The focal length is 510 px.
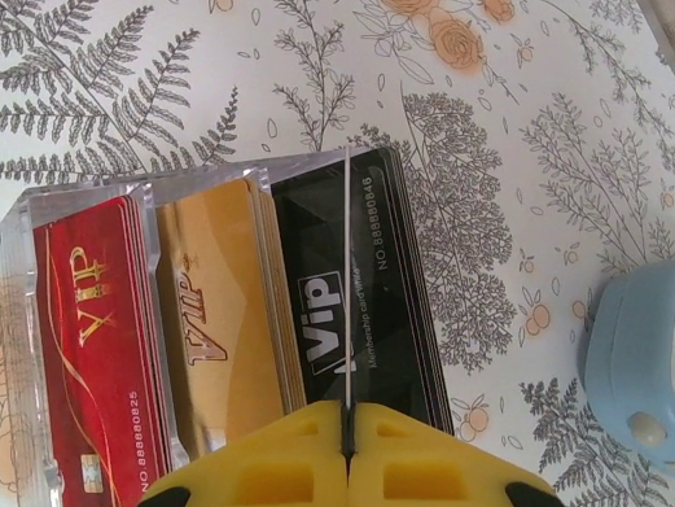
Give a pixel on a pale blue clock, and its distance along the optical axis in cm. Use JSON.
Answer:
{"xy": [670, 374], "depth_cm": 20.3}

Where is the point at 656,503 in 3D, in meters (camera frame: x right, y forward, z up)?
(0.158, 0.250, -0.124)

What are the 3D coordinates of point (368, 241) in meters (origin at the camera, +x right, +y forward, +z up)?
(0.009, 0.148, 0.003)

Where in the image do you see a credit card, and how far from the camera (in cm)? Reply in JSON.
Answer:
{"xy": [346, 270], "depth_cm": 14.5}

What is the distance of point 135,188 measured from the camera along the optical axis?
14.3 centimetres

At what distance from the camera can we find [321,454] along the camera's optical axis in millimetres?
71

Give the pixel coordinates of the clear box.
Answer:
(13, 320)

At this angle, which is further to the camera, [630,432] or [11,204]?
[630,432]

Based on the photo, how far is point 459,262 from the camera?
23.4 centimetres

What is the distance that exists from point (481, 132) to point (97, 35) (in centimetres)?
17.7

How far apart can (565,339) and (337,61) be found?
0.172m

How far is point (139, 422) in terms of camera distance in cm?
13.8

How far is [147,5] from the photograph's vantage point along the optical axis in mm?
203

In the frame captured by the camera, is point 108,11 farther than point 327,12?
No

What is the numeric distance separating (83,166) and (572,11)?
10.73 inches

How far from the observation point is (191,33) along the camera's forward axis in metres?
0.208

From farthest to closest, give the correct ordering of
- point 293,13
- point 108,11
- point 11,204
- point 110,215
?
point 293,13
point 108,11
point 11,204
point 110,215

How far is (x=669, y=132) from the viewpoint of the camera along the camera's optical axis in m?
0.297

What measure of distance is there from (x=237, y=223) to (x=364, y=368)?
2.19 inches

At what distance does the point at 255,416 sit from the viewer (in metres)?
0.140
